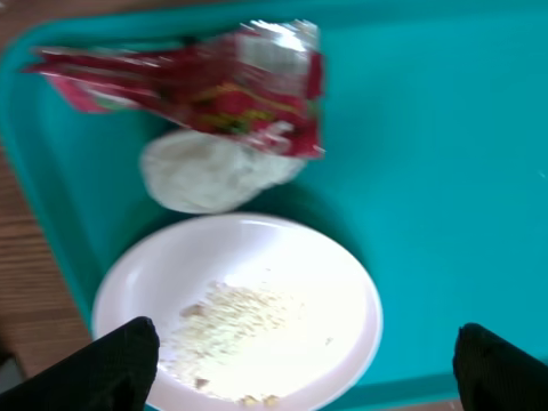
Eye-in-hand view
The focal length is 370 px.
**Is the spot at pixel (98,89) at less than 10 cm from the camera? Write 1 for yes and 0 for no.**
0

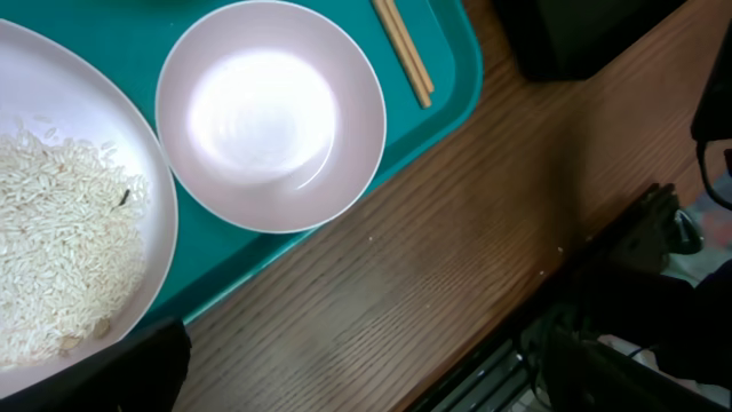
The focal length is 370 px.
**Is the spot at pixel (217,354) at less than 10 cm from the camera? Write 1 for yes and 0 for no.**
0

